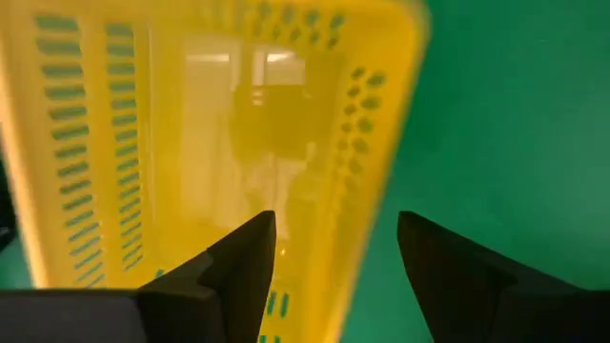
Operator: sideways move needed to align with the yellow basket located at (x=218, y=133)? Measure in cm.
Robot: left: 5.3
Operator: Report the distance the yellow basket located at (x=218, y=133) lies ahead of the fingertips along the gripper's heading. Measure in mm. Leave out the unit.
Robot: 51
